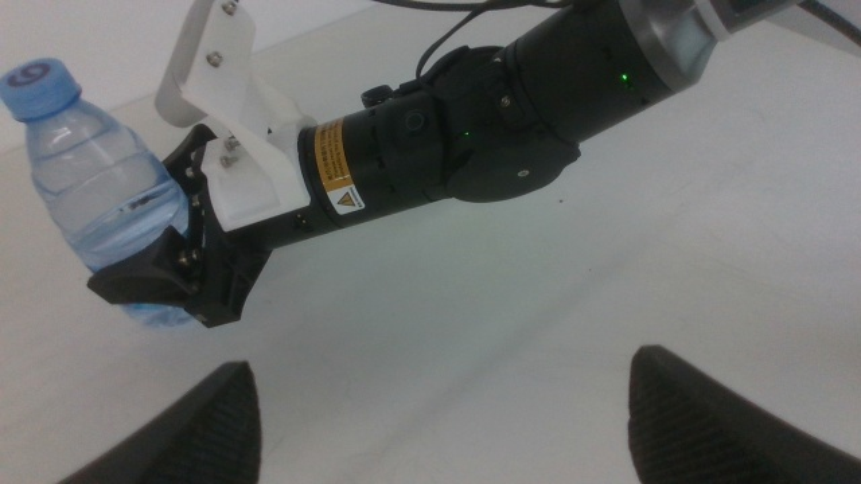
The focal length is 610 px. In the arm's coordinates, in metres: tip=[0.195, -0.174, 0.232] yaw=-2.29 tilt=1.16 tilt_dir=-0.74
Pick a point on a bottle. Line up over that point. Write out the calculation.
Bottle: at (109, 190)
Where the gripper would land: below the picture
Error right in the picture ≈ -0.161 m
Error up in the picture ≈ 0.174 m
Picture right, in the arm's axes = (cos(yaw), sin(yaw)) = (cos(-2.29), sin(-2.29)) = (-0.659, -0.752)
Picture up, in the arm's axes = (-sin(yaw), cos(yaw)) = (0.752, -0.659)
Move = error right × picture right + error up × picture up = -0.161 × (-0.659, -0.752) + 0.174 × (0.752, -0.659) = (0.237, 0.006) m
Goal = tip + move = (0.195, -0.174) + (0.237, 0.006) = (0.432, -0.168) m
Length of the move = √(0.237² + 0.006²) = 0.237 m
Already lined up (within 0.02 m)? 0.237 ≥ 0.02, so no
